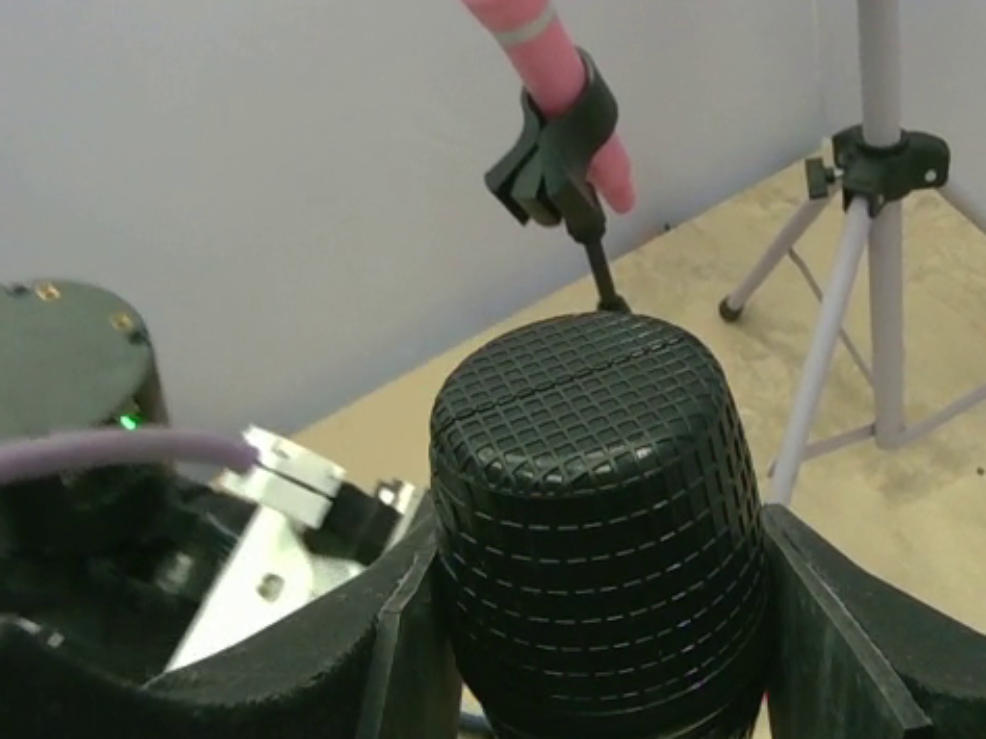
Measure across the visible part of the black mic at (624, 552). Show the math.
Physical span: about 4.2 cm
Opposite edges: (441, 568), (765, 541)
Apparent span = sqrt((765 - 441)^2 + (568 - 541)^2) = 325 px
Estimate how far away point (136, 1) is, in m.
0.59
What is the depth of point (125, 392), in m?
0.23
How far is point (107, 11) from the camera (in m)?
0.58
